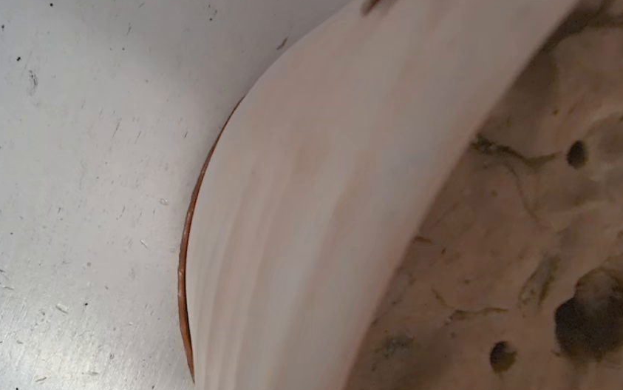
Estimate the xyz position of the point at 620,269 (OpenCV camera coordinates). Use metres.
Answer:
(0.071, 0.017, 0.131)

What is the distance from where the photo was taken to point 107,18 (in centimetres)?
17.8

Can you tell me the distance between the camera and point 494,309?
4.88 inches

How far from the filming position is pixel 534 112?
11.6 centimetres

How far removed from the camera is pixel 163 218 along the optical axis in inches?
7.77

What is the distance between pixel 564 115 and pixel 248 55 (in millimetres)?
112

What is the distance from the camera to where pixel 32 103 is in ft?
0.573

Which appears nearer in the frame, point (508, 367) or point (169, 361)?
point (508, 367)

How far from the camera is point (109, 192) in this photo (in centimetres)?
19.0

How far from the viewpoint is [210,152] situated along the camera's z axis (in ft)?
0.608

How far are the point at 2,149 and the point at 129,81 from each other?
2.13 inches

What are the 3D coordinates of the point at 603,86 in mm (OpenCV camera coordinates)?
(58, -20, 119)

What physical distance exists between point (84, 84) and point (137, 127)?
0.024 m

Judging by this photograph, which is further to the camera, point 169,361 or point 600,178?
point 169,361

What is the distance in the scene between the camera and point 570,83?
116 millimetres

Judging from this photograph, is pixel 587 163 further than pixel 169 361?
No

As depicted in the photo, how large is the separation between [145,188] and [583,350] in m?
0.150

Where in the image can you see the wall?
[312,256]
